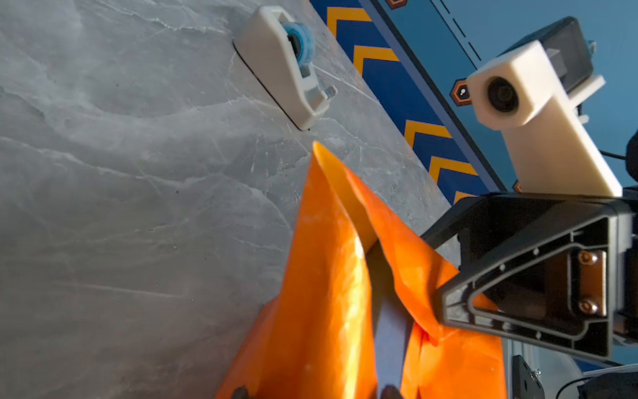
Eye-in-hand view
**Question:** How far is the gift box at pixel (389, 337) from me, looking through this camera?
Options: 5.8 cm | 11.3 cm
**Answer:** 11.3 cm

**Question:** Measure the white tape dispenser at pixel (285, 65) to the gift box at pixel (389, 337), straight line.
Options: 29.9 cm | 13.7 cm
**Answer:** 29.9 cm

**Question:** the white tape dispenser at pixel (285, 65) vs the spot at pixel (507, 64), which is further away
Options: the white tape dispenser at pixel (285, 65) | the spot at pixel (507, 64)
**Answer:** the white tape dispenser at pixel (285, 65)

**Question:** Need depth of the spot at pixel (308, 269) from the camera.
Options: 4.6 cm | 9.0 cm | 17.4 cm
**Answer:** 9.0 cm

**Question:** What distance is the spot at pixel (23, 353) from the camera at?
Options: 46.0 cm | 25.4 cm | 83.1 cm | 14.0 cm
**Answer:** 14.0 cm

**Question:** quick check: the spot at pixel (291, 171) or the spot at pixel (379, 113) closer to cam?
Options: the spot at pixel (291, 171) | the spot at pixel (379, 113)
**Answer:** the spot at pixel (291, 171)

